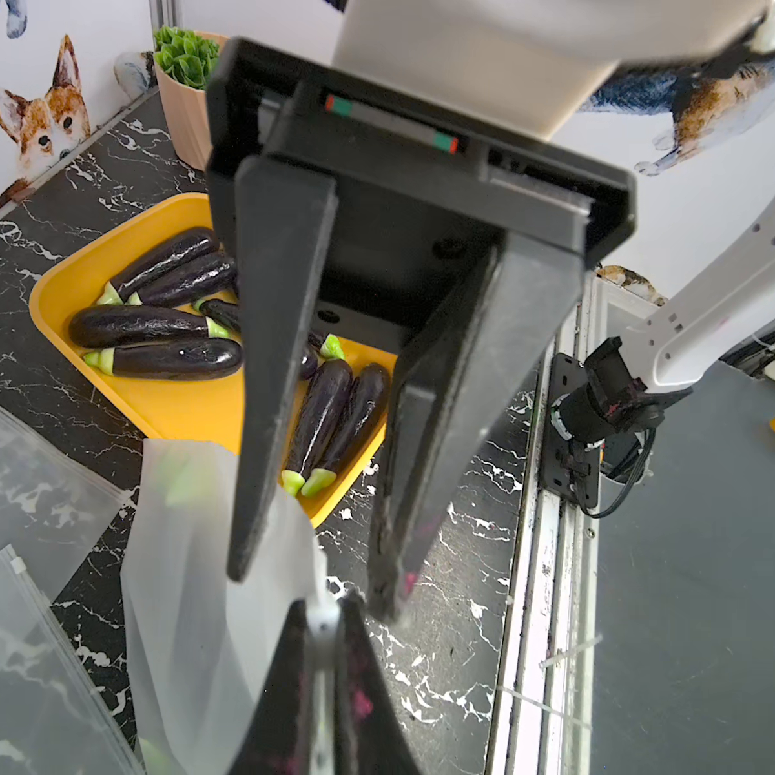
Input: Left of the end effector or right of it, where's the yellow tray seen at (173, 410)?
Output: left
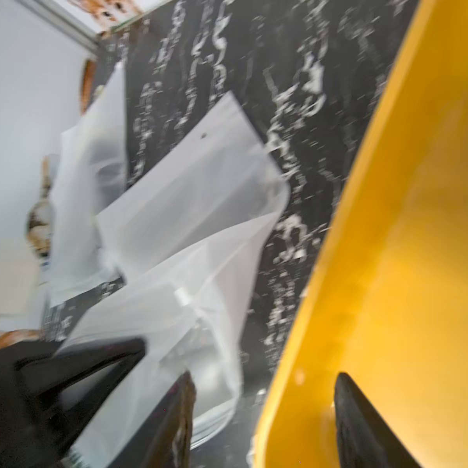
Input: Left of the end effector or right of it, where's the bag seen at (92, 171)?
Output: left
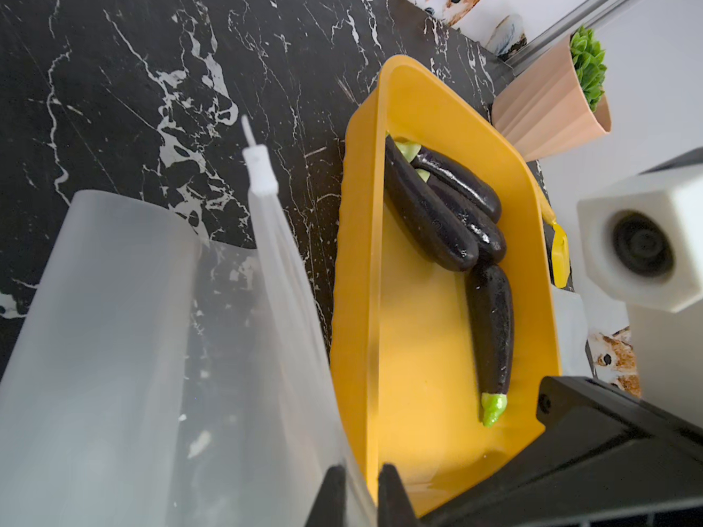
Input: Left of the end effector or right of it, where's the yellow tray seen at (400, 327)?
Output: right
